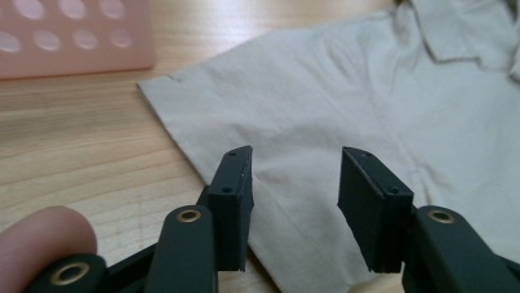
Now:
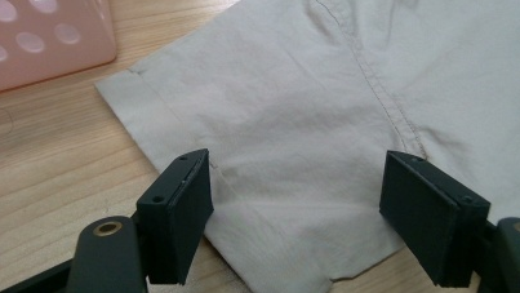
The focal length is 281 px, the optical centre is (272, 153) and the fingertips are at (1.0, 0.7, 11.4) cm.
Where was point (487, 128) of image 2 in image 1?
[467, 177]
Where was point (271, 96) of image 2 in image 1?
[299, 117]
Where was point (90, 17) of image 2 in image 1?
[145, 27]
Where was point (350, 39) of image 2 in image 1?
[364, 84]
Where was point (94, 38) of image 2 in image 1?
[142, 45]
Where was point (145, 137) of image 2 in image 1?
[185, 138]
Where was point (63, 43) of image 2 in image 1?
[114, 45]
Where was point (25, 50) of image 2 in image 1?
[77, 45]
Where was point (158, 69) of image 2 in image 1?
[195, 79]
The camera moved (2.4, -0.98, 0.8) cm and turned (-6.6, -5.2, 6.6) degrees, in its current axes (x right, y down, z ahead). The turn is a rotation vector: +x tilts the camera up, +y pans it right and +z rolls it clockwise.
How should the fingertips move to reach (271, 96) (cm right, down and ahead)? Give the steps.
In image 1: (299, 117)
Lens distortion: small
Without the rotation = (299, 117) rotated by (6.6, 5.2, -6.6) degrees = (320, 78)
Parallax in x = 320 − 271 = 49 px
Pixels from centre = 320 − 272 = 48 px
Depth = (focal length × move right − pixels from centre × move ahead) / parallax = (281 × 2.4 − 48 × 0.8) / 49 = (674.4 − 38.4) / 49 = 636 / 49 = 13.0 cm
Right of the camera = (x − centre x) × depth / focal length = (271 − 272) × 13.0 / 281 = 0.0 cm
Down from the camera = (y − centre y) × depth / focal length = (96 − 153) × 13.0 / 281 = -2.6 cm
From the fingertips = (right, down, depth) − fingertips = (0.0, -2.6, 13.0) − (1.0, 0.7, 11.4) = (-1.0, -3.3, 1.6) cm
Between the fingers? no
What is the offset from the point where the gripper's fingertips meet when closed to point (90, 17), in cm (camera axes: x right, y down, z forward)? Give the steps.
In image 1: (145, 27)
Lens distortion: small
Without the rotation = (145, 27) rotated by (6.6, 5.2, -6.6) degrees = (153, 7)
Parallax in x = 153 − 90 = 63 px
Pixels from centre = 153 − 272 = -119 px
Depth = (focal length × move right − pixels from centre × move ahead) / parallax = (281 × 2.4 − (-119) × 0.8) / 63 = (674.4 − (-95.2)) / 63 = 769.6 / 63 = 12.2 cm
Right of the camera = (x − centre x) × depth / focal length = (90 − 272) × 12.2 / 281 = -7.9 cm
Down from the camera = (y − centre y) × depth / focal length = (17 − 153) × 12.2 / 281 = -5.9 cm
From the fingertips = (right, down, depth) − fingertips = (-7.9, -5.9, 12.2) − (1.0, 0.7, 11.4) = (-8.9, -6.6, 0.8) cm
Between the fingers? no
